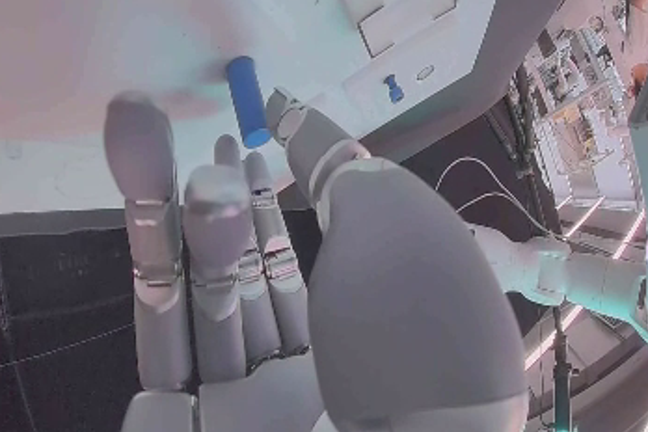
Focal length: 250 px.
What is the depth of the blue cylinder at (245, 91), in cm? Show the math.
True size ≈ 4.4 cm
Endpoints: (237, 57), (259, 146)
Size in the image = √((259 − 237)² + (146 − 57)²) = 92 px
Distance = focal length × true size / size in the image = 250 × 4.4 / 92 = 12.0 cm
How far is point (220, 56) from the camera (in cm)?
12.7
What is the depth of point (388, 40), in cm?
14.7
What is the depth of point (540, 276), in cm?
39.7
